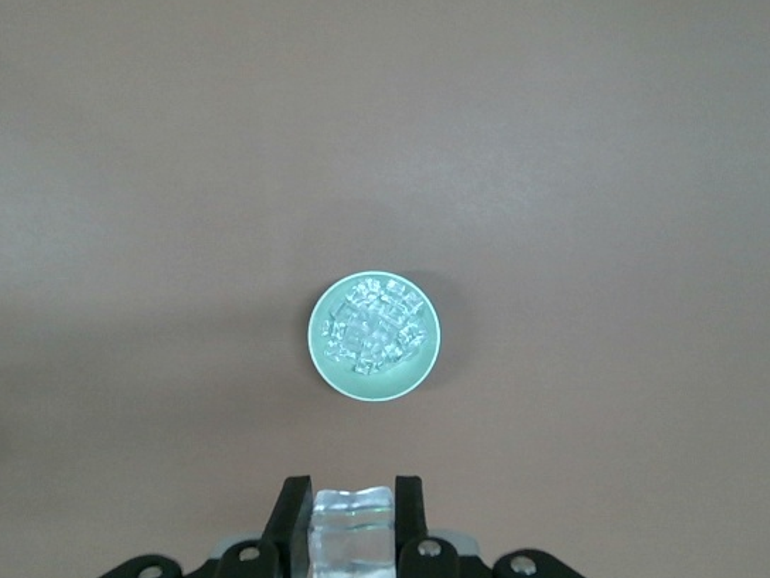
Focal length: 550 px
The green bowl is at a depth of 22.8 inches.
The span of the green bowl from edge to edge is 5.3 inches.
